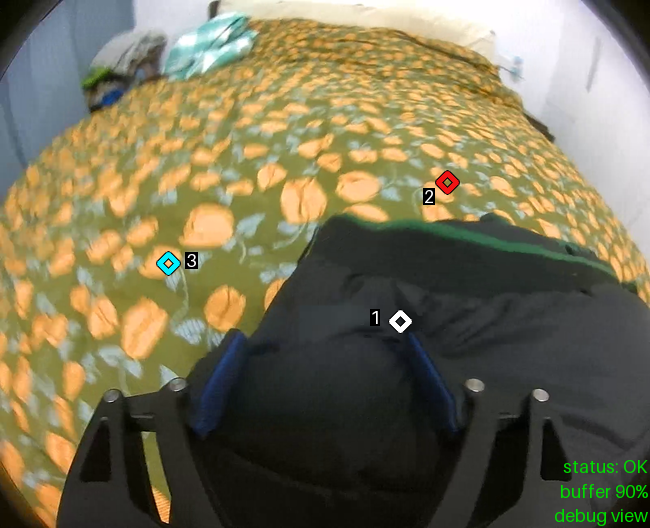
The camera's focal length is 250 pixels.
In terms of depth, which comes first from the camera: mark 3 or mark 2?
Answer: mark 3
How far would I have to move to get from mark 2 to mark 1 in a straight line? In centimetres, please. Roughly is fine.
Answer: 21 centimetres
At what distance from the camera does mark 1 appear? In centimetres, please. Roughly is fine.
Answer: 12 centimetres
